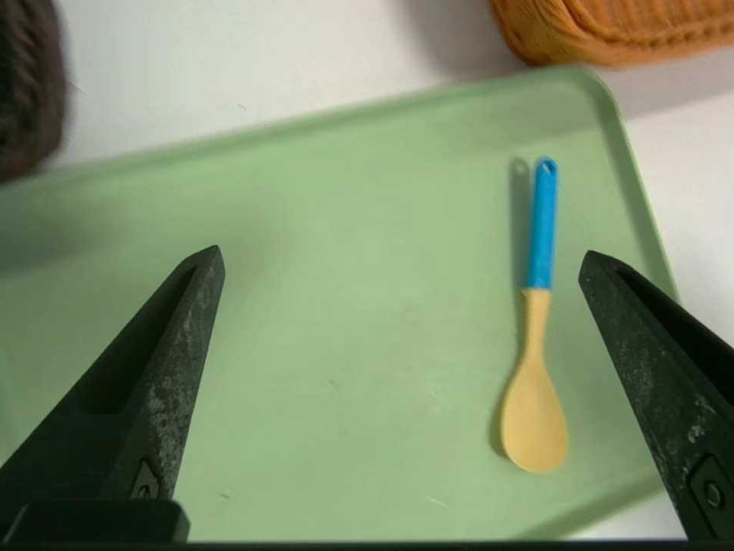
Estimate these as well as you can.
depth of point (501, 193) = 12.0 in
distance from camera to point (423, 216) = 11.5 in
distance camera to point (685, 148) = 13.5 in
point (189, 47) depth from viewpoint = 10.9 in
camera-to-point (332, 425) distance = 10.5 in
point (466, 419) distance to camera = 11.2 in
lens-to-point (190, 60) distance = 10.9 in
